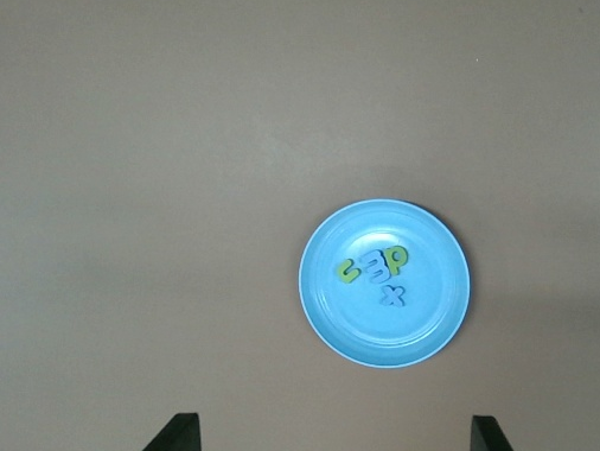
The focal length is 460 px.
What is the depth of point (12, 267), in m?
0.660
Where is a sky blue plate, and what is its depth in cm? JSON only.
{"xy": [338, 322], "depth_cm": 56.6}
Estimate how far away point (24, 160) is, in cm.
62.6
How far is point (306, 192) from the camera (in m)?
0.558
